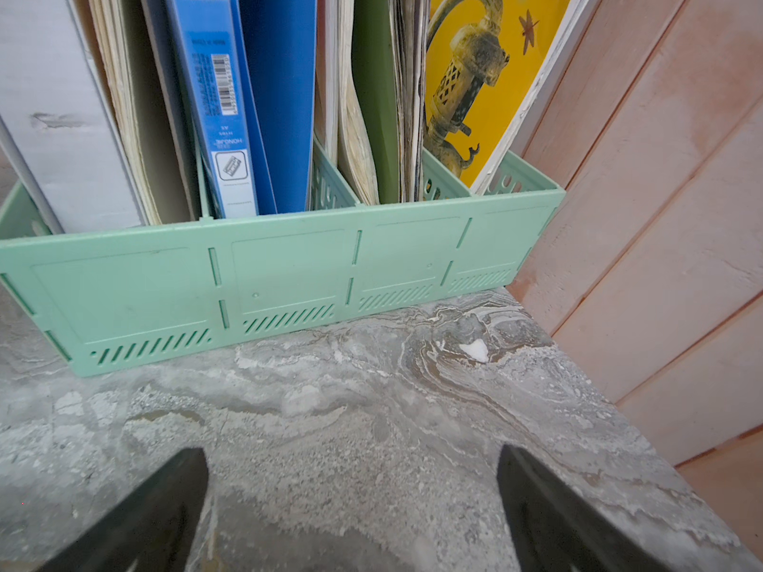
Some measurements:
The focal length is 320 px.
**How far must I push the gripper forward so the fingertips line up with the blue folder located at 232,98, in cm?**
9.2cm

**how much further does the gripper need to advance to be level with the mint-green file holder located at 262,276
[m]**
0.101m

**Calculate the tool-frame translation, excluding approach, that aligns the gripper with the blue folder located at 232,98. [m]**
0.054m left; 0.092m up

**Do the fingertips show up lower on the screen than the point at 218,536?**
No

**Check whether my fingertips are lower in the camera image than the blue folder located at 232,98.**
Yes

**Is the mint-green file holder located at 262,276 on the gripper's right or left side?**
Left

